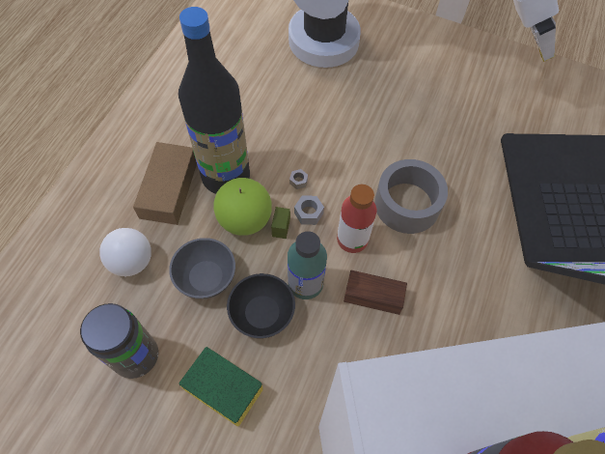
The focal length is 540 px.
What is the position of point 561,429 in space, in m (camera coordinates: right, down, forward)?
(0.178, 0.139, 0.360)

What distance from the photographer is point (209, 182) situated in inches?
31.71

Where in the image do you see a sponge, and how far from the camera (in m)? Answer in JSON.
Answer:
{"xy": [222, 385], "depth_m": 0.659}

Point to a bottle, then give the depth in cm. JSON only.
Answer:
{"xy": [211, 106], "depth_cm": 65.9}

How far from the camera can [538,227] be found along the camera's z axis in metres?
0.798

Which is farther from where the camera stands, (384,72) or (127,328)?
(384,72)

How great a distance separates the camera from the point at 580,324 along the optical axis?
0.740 m

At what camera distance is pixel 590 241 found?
788mm

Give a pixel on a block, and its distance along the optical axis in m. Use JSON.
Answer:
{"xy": [281, 222], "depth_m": 0.773}

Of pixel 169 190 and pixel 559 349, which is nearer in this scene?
pixel 559 349

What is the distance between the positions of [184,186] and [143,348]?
0.264m

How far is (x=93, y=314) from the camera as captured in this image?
60.6cm

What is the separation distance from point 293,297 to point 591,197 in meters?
0.492

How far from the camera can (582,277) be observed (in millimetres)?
621

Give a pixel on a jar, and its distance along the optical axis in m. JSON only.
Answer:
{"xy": [119, 340], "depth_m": 0.592}

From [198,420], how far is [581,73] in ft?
2.847

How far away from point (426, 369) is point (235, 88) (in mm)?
440

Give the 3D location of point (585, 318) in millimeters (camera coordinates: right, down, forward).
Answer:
(400, 129, 744)

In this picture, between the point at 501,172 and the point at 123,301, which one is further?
the point at 501,172

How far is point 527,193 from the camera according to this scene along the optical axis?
2.710 feet

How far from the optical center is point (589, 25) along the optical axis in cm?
236.0
